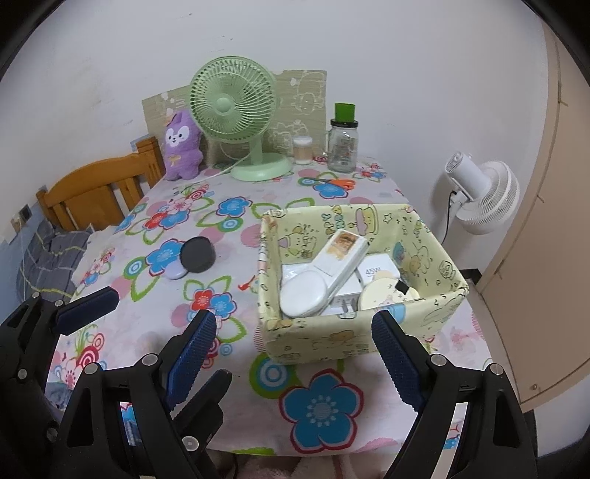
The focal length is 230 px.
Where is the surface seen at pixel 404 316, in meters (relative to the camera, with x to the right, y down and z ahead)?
(0.089, 0.051, 0.161)

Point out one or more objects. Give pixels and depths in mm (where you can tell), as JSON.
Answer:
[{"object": "pale yellow cartoon-print box", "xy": [313, 338], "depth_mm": 168}, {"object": "wooden headboard", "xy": [92, 188]}, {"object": "white charger", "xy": [377, 272], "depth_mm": 270}, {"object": "long white carton", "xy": [340, 258], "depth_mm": 254}, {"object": "white oval case", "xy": [301, 294], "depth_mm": 226}, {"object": "white fan", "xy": [479, 195], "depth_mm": 529}]

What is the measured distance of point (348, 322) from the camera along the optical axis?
158 mm

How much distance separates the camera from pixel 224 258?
35.3 cm

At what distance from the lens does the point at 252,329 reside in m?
0.262

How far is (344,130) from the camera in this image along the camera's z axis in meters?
0.500

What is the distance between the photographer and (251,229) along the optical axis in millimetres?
405

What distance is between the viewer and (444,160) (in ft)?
2.143

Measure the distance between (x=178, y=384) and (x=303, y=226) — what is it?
23.3 centimetres

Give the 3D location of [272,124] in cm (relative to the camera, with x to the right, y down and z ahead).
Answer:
(-6.3, -38.8, 61.1)

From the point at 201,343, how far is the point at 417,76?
2.682 ft

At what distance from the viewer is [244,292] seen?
0.304 m

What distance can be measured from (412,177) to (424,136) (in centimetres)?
16.0

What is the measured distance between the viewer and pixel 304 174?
1.875ft

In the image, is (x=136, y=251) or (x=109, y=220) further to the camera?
(x=109, y=220)

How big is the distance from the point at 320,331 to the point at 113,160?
90.7 cm

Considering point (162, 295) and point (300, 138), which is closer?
point (162, 295)
